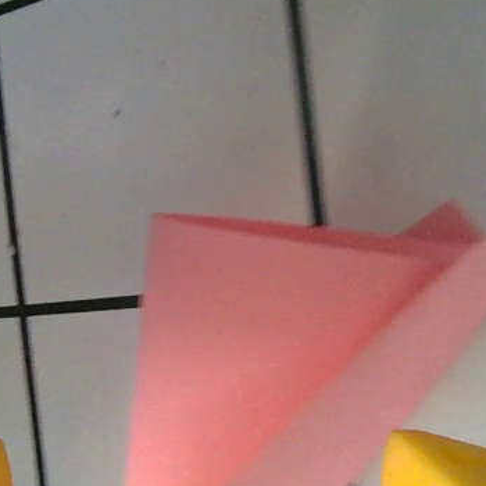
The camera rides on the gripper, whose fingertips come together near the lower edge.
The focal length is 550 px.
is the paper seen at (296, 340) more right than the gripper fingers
yes
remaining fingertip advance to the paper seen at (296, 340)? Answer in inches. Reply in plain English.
To be level with the paper seen at (296, 340), the gripper must still advance 1.7 inches.
